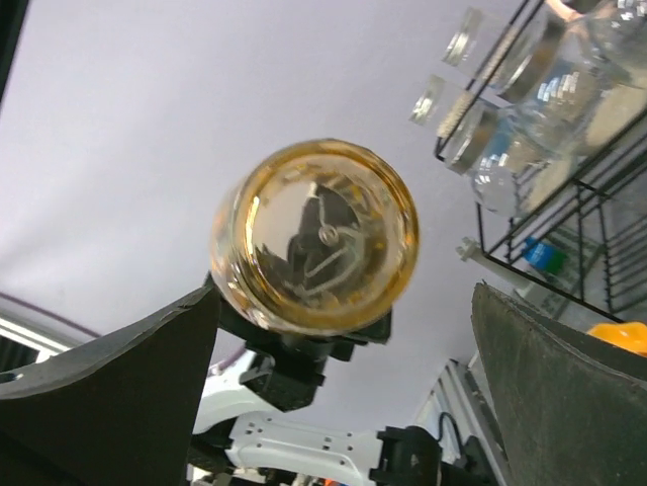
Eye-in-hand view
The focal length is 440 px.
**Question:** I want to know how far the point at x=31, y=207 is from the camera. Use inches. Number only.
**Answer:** 32.7

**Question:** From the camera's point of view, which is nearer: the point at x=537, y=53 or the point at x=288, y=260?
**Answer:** point at x=288, y=260

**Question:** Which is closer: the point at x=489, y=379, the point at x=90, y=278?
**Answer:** point at x=489, y=379

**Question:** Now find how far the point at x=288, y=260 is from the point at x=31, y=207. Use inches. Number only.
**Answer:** 34.4

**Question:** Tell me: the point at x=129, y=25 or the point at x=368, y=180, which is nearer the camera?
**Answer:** point at x=368, y=180

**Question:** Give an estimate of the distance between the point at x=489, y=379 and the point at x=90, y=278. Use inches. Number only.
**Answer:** 34.5

